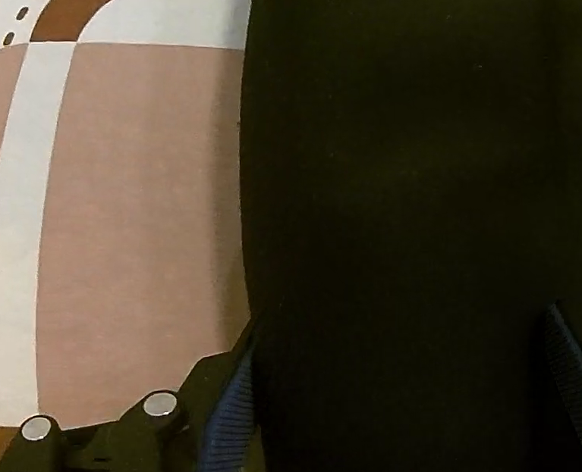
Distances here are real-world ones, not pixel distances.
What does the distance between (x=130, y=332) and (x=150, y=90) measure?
0.073 m

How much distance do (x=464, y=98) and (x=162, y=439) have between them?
0.372 feet

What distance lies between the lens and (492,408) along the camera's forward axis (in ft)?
0.318

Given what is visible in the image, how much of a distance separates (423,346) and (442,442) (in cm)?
2.3

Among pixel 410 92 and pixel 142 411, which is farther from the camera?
pixel 410 92

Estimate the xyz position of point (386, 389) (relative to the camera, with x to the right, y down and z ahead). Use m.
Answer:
(0.019, 0.034, 0.096)

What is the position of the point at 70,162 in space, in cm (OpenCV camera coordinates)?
(-6.6, -1.9, 12.6)

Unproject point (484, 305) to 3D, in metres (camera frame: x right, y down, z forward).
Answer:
(0.045, 0.017, 0.104)

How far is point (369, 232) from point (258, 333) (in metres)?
0.034

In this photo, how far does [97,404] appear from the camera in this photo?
108mm

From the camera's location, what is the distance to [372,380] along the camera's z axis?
0.096 metres

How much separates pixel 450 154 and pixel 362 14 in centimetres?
4.9

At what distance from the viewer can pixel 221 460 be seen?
78mm

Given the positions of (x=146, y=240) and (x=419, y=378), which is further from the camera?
(x=146, y=240)

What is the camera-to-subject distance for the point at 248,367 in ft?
0.327

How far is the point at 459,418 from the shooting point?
9.5 centimetres

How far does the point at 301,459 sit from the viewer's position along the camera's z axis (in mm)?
95

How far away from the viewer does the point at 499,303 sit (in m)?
0.105

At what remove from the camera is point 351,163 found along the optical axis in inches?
4.38

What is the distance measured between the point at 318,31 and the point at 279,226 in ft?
0.185

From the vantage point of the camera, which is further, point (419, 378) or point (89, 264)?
point (89, 264)
